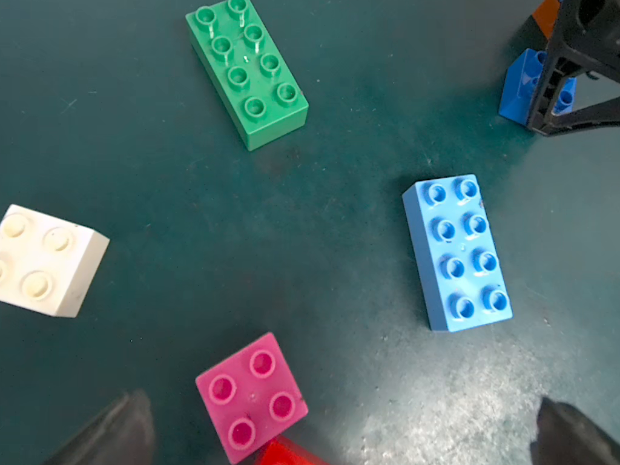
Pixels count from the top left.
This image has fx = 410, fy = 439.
<question>For this image, determine the depth of pixel (x=451, y=342). (in metres)</question>
<answer>~0.185 m</answer>
<question>For this image, determine the depth of pixel (x=476, y=100). (in metres)</question>
<answer>~0.211 m</answer>
<question>For this image, determine the depth of pixel (x=599, y=338). (in metres)</question>
<answer>~0.192 m</answer>
<question>For this image, determine the depth of pixel (x=289, y=171). (in metres)</question>
<answer>~0.194 m</answer>
<question>For this image, determine the depth of pixel (x=446, y=103). (in metres)</question>
<answer>~0.210 m</answer>
<question>For this image, determine the depth of pixel (x=565, y=177). (in metres)</question>
<answer>~0.208 m</answer>
<question>i need the depth for pixel (x=503, y=76)
(in metres)</question>
<answer>~0.216 m</answer>
<question>Find the real distance, not the image one, between pixel (x=289, y=171) and pixel (x=446, y=103). (in metres)</question>
<answer>~0.093 m</answer>
